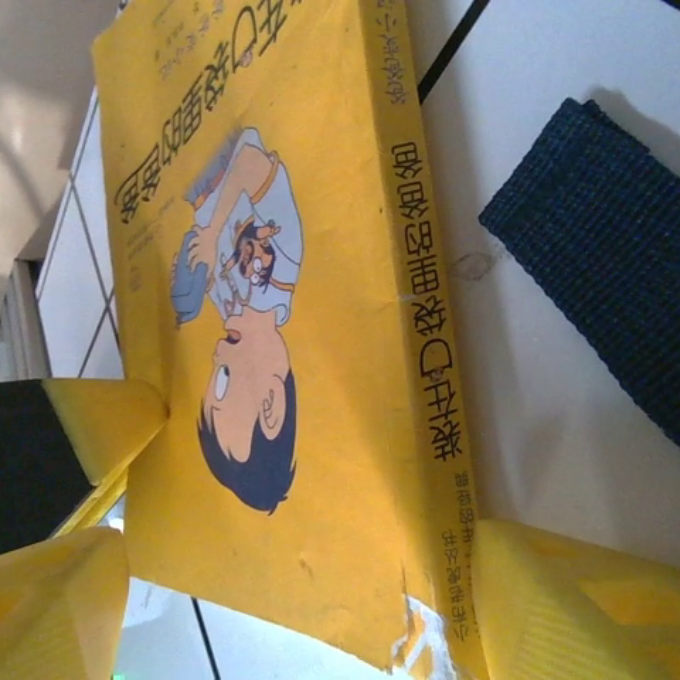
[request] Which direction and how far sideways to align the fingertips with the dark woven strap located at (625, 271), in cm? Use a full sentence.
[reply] I need to move sideways to line up with the dark woven strap located at (625, 271), and the move is 4.9 cm right.
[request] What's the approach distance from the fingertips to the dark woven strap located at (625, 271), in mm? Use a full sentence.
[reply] Ignoring sideways offset, the dark woven strap located at (625, 271) is ahead of the fingertips along the approach axis by 11 mm.
